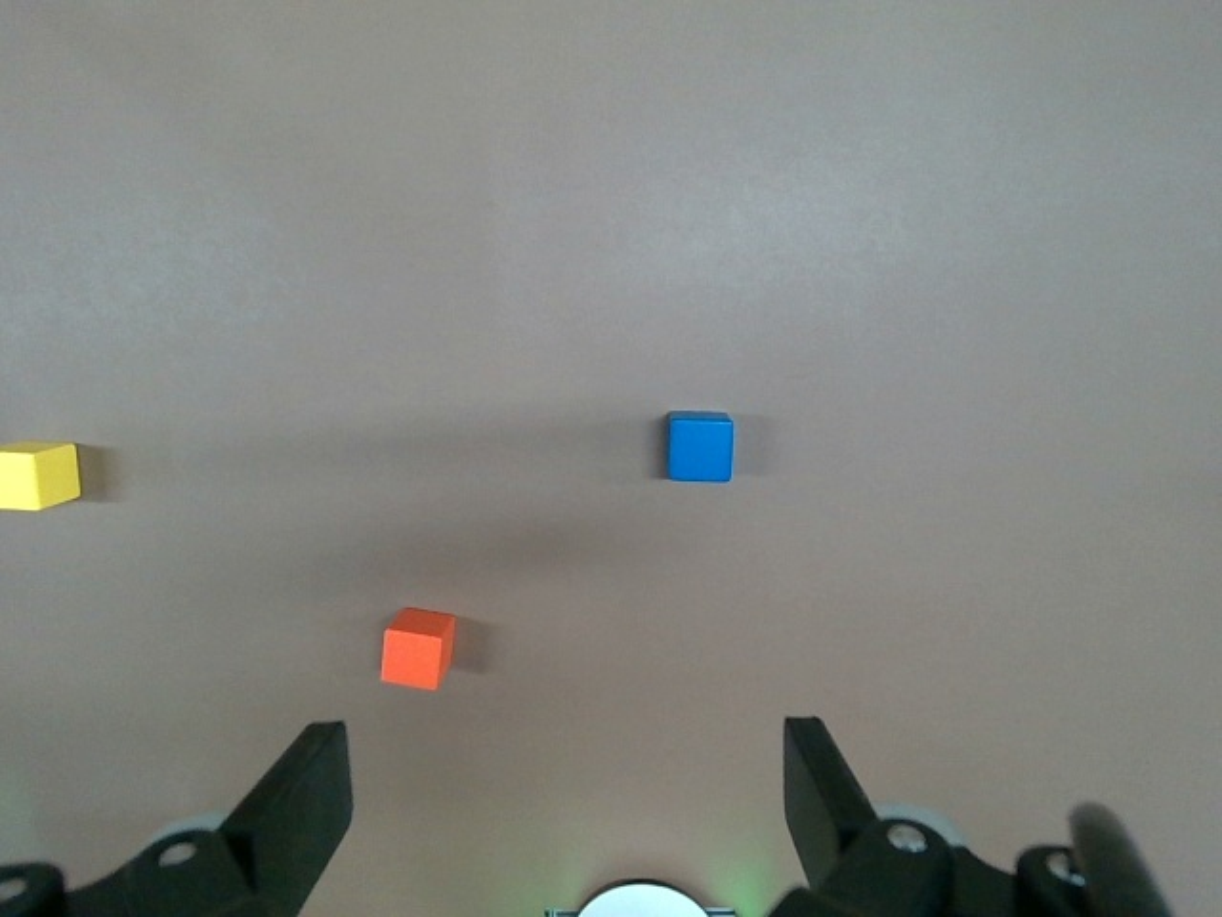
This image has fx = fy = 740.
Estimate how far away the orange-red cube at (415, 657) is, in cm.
63.6
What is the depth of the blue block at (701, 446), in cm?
57.9
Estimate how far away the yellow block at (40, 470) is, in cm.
64.1
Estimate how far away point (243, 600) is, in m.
0.678
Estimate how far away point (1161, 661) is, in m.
0.645
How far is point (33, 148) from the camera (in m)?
0.604
